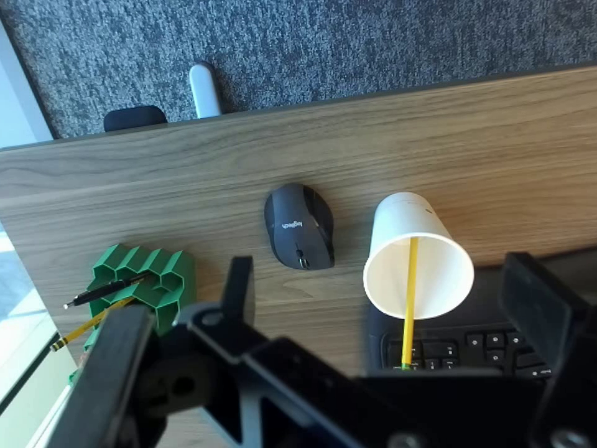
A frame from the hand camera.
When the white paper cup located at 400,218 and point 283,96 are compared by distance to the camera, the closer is the white paper cup located at 400,218.
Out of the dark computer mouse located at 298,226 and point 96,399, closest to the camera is point 96,399.
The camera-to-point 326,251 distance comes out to 46 cm.
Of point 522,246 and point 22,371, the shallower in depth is point 522,246.
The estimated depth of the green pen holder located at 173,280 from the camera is 51 cm.
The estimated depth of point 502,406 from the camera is 9 cm.
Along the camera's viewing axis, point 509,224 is 47 cm out.
